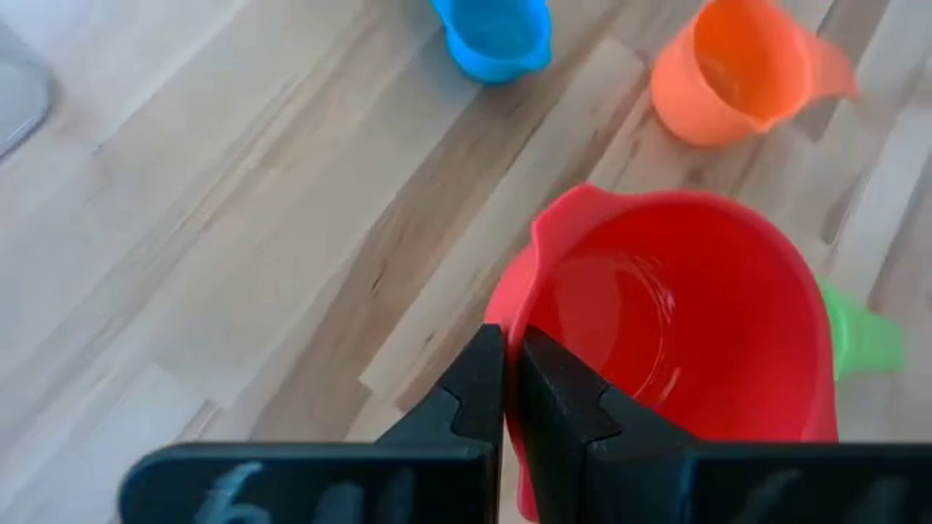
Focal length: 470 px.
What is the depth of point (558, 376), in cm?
7.8
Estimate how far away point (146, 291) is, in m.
0.235
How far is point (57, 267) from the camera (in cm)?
22.8
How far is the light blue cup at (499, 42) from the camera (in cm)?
26.9
